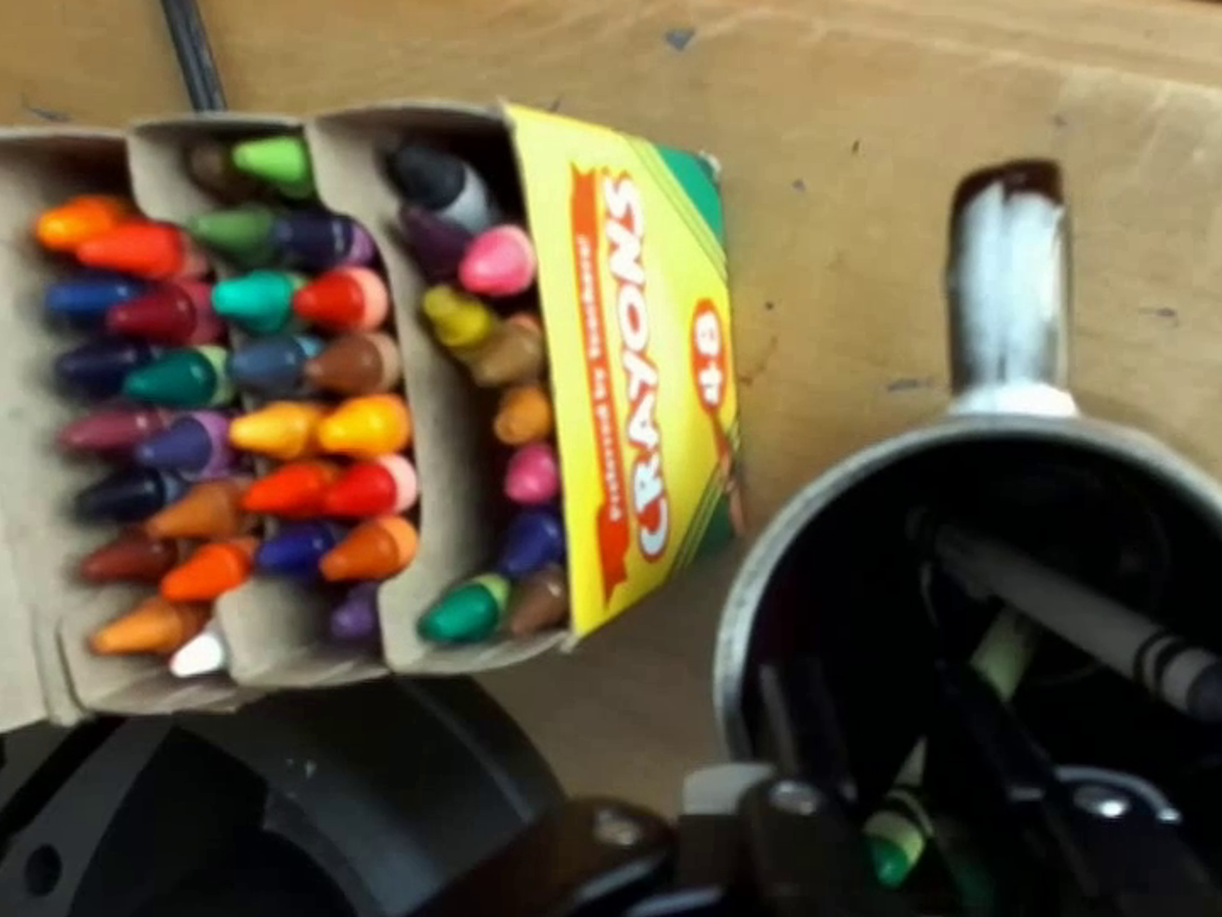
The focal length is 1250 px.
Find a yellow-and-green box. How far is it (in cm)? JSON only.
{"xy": [633, 365], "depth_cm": 19.5}
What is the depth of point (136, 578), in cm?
16.8
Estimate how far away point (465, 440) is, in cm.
18.1
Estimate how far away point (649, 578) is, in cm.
20.3
